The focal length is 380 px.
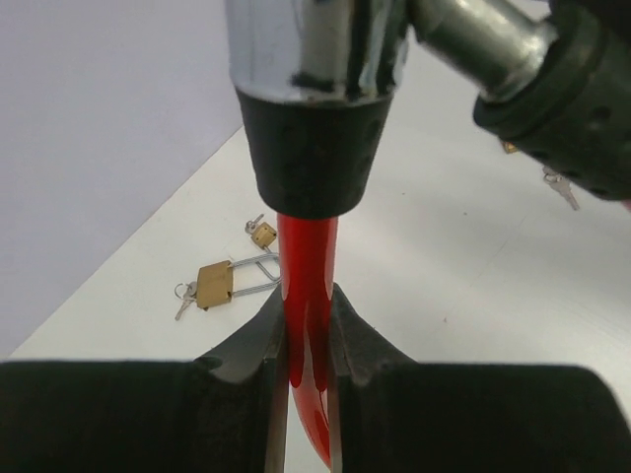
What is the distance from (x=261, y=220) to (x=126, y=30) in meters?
0.29

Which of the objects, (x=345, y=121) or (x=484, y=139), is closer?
(x=345, y=121)

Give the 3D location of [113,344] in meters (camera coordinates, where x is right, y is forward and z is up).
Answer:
(-0.278, 0.519, -0.139)

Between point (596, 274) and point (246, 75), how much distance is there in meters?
0.41

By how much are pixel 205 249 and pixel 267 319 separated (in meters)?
0.46

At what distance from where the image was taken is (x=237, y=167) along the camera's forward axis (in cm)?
60.8

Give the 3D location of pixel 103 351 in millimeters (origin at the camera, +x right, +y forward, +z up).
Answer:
(-294, 519, -149)

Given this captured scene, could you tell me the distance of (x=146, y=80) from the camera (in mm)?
517

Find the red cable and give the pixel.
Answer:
[306, 256]

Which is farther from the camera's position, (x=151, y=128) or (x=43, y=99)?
(x=151, y=128)

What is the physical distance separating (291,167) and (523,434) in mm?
55

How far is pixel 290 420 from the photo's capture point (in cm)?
39.5

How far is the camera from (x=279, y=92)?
0.06 metres

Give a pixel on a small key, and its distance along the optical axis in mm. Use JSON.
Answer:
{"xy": [560, 187], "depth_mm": 413}

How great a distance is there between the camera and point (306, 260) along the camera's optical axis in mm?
90

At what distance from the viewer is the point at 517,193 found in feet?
1.41

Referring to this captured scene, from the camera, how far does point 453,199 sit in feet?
1.49

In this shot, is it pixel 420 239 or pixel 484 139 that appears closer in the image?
pixel 420 239

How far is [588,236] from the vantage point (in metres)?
0.38
